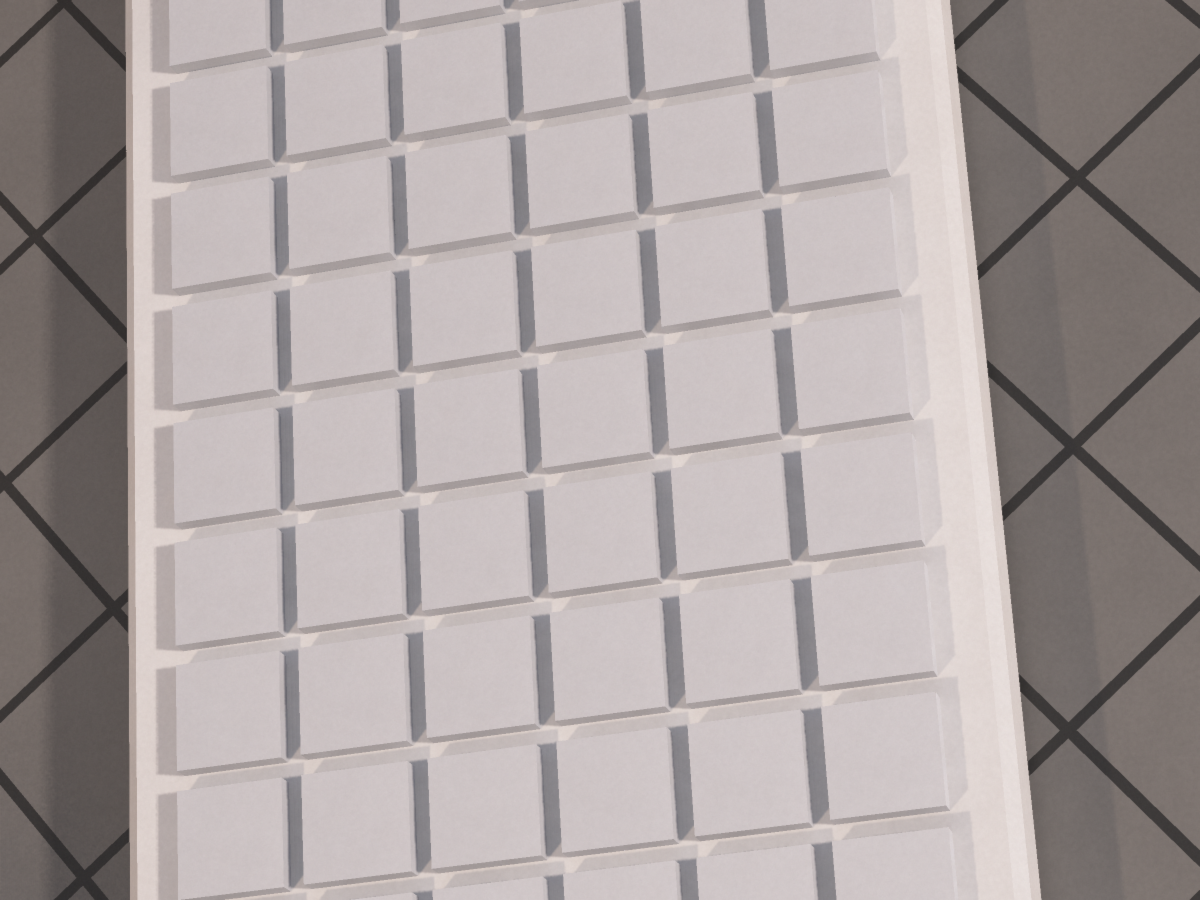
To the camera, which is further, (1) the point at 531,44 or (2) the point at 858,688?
(1) the point at 531,44

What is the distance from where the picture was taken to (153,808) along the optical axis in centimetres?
49.8

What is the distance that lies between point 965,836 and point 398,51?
154 millimetres

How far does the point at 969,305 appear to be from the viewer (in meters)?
0.49

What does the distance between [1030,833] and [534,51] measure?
0.14 m

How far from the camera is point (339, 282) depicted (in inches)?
20.27

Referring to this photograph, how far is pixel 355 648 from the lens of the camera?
0.49 metres

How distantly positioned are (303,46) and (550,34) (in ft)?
0.13

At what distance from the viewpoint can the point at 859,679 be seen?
472 millimetres

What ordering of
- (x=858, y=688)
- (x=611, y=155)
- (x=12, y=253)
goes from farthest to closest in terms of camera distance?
1. (x=12, y=253)
2. (x=611, y=155)
3. (x=858, y=688)

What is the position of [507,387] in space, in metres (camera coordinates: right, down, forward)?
(-0.014, -0.009, 0.501)

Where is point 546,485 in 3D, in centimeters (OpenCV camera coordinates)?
(-0.8, 0.5, 49.8)

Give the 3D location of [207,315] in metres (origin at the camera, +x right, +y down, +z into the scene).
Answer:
(-0.059, -0.020, 0.519)

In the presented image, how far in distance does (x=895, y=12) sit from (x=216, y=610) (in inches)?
5.25

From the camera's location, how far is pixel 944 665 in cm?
47.2

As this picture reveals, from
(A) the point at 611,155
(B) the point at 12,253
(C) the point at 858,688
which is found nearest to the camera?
(C) the point at 858,688

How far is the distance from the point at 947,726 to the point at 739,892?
0.119 ft

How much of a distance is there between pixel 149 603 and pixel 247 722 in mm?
27

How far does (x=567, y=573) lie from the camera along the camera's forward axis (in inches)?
19.25

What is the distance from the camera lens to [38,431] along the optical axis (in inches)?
21.28

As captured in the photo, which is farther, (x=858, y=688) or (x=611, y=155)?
(x=611, y=155)

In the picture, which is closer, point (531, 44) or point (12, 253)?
point (531, 44)

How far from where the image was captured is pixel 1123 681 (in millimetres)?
479
